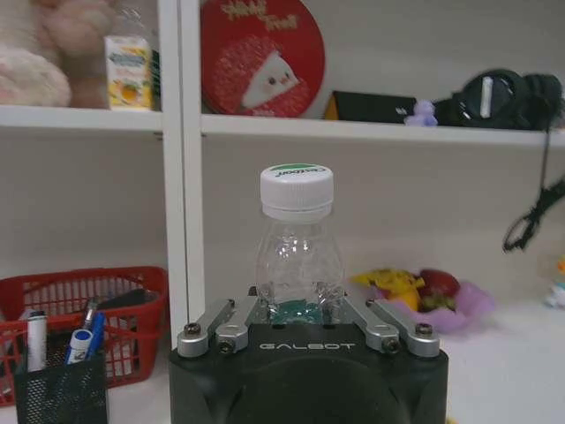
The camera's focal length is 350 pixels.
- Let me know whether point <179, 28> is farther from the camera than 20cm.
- yes
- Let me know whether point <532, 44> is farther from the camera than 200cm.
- no
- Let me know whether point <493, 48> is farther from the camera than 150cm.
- no
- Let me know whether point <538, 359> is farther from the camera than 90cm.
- no
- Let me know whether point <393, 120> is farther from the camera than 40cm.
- yes
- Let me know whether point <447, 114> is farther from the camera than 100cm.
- no
